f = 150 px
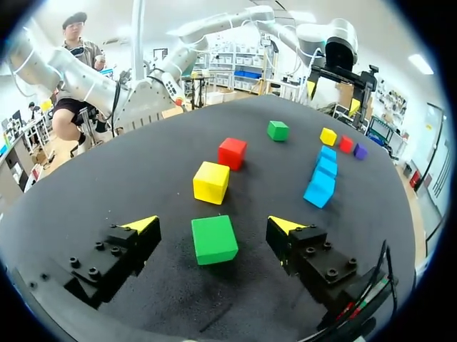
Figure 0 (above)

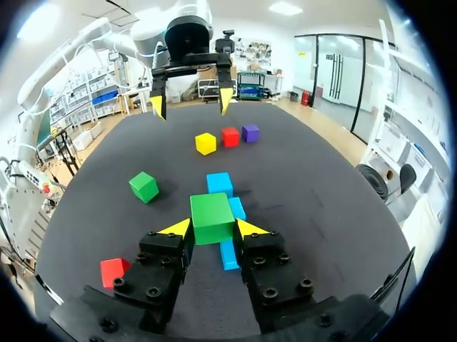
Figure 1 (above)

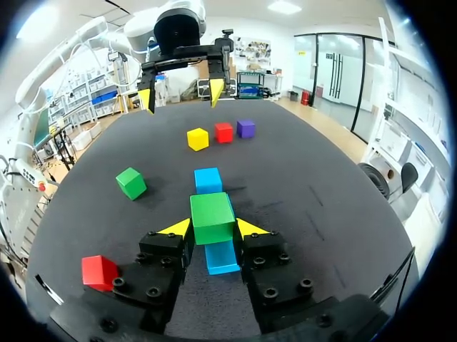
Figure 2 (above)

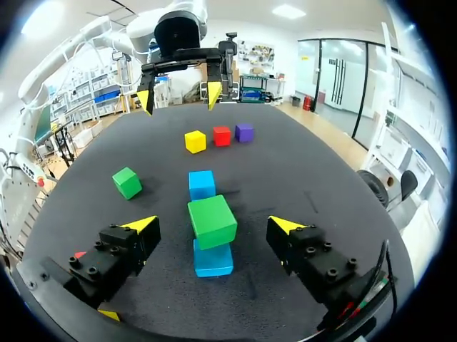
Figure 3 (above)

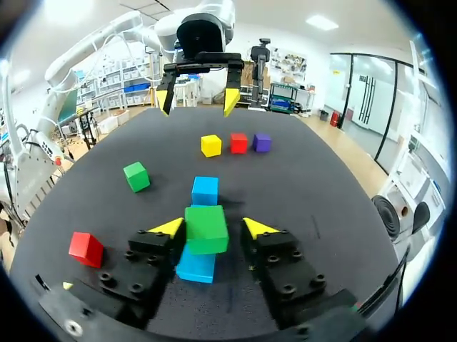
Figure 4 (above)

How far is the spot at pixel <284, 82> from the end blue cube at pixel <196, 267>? It's about 4.597 m.
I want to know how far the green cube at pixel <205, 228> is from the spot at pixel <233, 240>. I'd say 0.069 m.
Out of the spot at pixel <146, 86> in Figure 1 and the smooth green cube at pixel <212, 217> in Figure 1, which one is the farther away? I think the spot at pixel <146, 86> in Figure 1.
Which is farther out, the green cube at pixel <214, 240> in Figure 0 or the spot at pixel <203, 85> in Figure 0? I think the spot at pixel <203, 85> in Figure 0.
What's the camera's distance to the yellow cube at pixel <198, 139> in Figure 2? I'd estimate 0.275 m.
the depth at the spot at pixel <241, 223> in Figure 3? About 0.162 m.
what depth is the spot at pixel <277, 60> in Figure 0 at That's 3.304 m.
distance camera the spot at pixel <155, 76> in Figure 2 About 0.197 m from the camera.
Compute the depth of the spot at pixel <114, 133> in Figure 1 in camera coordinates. 0.413 m, roughly.
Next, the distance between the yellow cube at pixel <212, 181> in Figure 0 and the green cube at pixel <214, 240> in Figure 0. roughly 0.058 m
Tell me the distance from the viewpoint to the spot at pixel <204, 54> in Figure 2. The depth is 0.190 m.
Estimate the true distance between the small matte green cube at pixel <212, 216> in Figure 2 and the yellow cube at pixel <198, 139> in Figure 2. About 0.198 m.
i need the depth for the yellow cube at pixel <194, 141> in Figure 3 Maybe 0.275 m.
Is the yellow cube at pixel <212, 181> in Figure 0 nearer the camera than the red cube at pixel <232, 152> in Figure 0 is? Yes
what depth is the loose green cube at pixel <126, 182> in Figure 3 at It's roughly 0.177 m from the lens.
